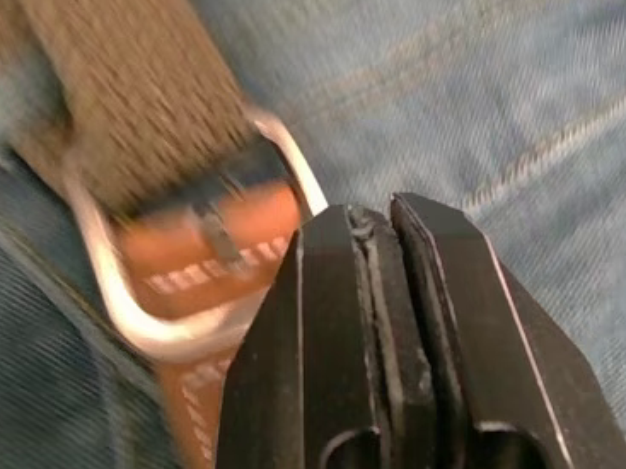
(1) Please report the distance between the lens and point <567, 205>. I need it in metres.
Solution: 0.153
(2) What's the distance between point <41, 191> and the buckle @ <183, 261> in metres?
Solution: 0.039
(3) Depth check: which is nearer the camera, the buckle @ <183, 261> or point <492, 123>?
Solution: buckle @ <183, 261>
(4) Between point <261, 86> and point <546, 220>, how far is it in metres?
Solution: 0.072
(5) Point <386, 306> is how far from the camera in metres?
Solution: 0.071
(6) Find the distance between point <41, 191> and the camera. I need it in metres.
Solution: 0.132
